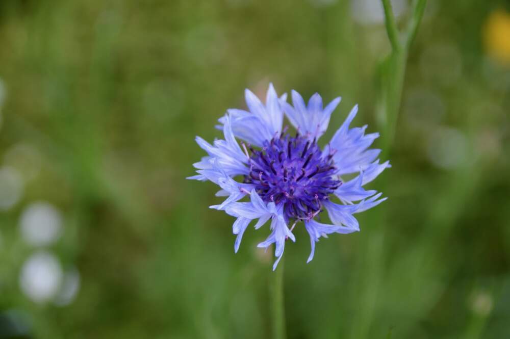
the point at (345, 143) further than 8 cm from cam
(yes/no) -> yes
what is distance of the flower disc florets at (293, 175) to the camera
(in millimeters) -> 178
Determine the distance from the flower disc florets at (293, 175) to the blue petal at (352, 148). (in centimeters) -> 1.5
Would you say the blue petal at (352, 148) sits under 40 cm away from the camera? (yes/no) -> yes
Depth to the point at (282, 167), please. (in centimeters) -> 18.1
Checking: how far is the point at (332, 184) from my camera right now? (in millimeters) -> 181
